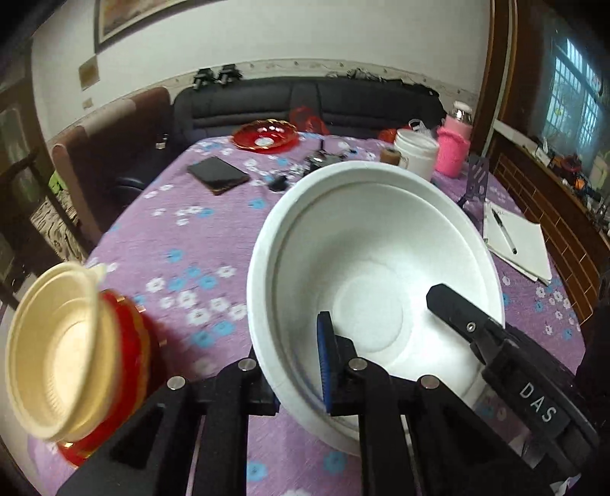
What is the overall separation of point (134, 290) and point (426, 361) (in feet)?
1.058

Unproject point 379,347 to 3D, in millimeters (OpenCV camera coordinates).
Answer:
(47, 56, 133)

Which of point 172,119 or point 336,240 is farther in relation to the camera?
point 172,119

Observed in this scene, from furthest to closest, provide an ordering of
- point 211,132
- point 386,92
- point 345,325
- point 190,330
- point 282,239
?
point 211,132 > point 386,92 > point 190,330 > point 345,325 > point 282,239

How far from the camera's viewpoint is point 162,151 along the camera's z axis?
3.748ft

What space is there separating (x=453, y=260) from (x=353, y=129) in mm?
1327

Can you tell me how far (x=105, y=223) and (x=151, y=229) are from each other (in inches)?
44.10

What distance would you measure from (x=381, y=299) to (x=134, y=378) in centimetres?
18.1

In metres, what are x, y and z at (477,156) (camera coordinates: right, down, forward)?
(0.290, -0.169, 0.287)

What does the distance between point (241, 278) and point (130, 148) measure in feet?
4.636

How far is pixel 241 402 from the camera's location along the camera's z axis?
0.201 ft

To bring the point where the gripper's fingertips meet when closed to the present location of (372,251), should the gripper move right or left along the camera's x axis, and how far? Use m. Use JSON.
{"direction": "right", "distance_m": 0.044}

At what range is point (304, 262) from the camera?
0.405 feet

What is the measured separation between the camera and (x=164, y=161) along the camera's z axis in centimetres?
111.0

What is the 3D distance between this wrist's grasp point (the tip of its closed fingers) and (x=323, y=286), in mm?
21

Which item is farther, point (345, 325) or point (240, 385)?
point (345, 325)

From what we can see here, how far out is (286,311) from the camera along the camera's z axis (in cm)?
10.9

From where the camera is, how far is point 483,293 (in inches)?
4.73

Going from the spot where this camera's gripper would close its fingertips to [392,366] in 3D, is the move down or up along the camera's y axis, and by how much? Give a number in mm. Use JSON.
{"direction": "down", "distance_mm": 34}

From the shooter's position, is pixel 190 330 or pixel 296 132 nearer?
pixel 190 330

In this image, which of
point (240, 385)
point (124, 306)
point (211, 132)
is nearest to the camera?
point (240, 385)

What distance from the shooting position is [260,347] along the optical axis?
0.078m

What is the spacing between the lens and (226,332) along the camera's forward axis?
0.221m

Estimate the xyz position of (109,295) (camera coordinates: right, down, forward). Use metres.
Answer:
(-0.176, 0.034, 0.155)

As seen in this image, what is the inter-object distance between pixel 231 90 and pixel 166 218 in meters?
1.244

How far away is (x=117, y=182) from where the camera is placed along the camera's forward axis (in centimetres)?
94.6

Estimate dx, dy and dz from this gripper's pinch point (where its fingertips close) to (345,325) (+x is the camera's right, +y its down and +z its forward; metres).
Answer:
(0.025, 0.006, 0.004)
